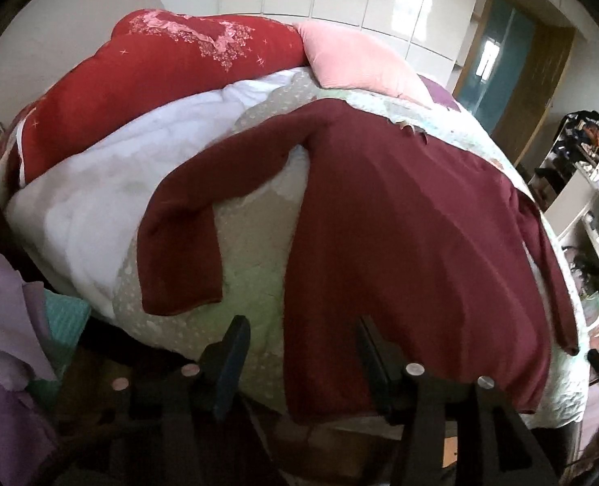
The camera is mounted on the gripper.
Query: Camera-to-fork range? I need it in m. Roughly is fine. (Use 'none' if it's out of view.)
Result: none
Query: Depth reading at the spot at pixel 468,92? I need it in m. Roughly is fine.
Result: 2.14m.
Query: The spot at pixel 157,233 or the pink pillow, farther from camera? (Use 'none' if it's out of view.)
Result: The pink pillow.
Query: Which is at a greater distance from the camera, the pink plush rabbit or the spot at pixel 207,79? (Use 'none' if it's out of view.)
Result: none
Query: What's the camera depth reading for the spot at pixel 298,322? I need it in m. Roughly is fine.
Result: 0.18m.
